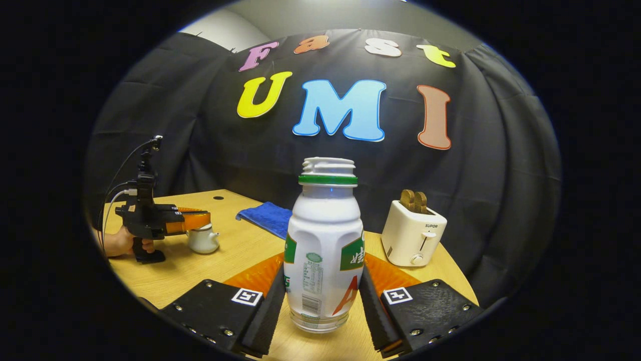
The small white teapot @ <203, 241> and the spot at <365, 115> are 63.4 centimetres apart.
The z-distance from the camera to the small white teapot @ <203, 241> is 25.4 centimetres.
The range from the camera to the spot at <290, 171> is 61.4 centimetres.
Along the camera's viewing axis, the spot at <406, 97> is 44.1 centimetres out.
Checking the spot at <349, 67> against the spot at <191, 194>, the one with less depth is the spot at <349, 67>.
